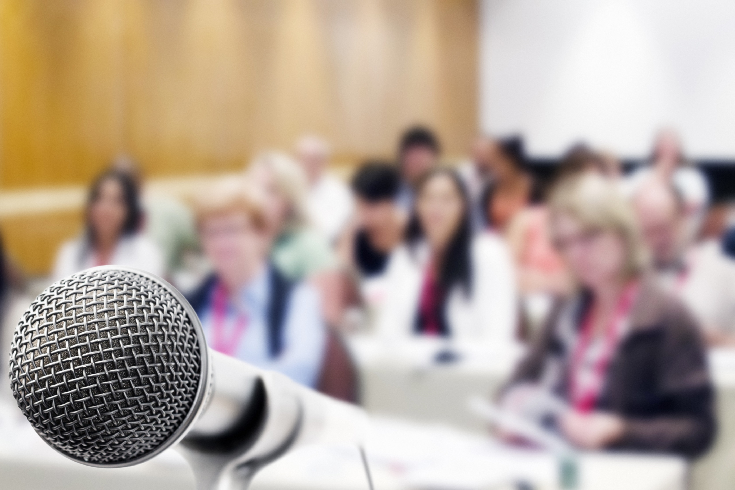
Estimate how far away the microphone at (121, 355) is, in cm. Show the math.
Opposite edges: (9, 366), (212, 366)
Real span across the line of sight ≈ 11.0 cm
Span in pixels = 212 - 9 = 203 px
Focal length ≈ 1000 px
Depth = focal length × real span / span in pixels = 1000 × 11.0 / 203 = 54.2 cm
